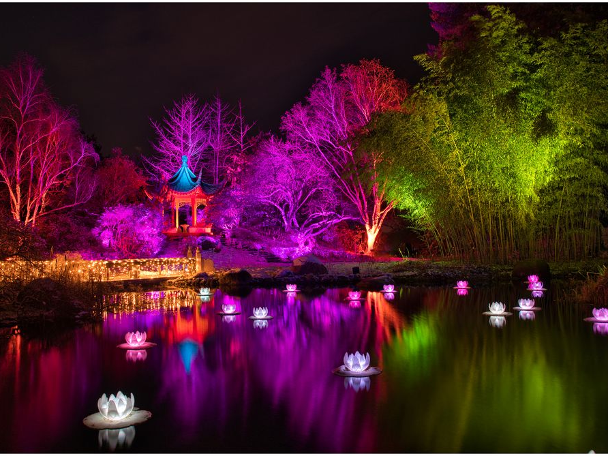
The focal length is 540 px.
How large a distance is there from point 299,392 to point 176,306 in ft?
17.4

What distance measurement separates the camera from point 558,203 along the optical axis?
11609 millimetres

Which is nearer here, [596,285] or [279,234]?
[596,285]

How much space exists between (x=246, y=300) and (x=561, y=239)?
7533mm

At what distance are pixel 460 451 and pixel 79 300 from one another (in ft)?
21.0

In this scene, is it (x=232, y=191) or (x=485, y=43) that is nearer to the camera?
(x=485, y=43)

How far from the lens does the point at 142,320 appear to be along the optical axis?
723cm

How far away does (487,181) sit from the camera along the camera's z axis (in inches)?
465

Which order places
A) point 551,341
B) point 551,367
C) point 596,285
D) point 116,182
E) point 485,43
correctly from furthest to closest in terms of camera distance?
point 116,182 → point 485,43 → point 596,285 → point 551,341 → point 551,367

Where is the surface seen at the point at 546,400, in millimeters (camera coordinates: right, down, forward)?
(1568, 1116, 3486)

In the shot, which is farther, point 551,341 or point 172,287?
point 172,287

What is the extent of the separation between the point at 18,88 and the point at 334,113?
33.9ft

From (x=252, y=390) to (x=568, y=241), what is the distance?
10523 mm

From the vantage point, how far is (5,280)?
7.28 metres

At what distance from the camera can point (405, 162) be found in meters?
12.7

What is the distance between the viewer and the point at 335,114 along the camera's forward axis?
1975 centimetres

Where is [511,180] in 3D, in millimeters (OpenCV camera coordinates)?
(4371, -1005, 11344)

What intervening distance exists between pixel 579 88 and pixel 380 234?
1259 centimetres

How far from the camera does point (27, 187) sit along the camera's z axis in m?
17.5

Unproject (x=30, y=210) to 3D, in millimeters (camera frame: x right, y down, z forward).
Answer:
(-8698, -542, 17125)

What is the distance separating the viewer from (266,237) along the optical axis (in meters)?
19.9

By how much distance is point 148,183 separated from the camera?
2320cm

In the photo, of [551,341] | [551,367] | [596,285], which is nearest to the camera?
[551,367]
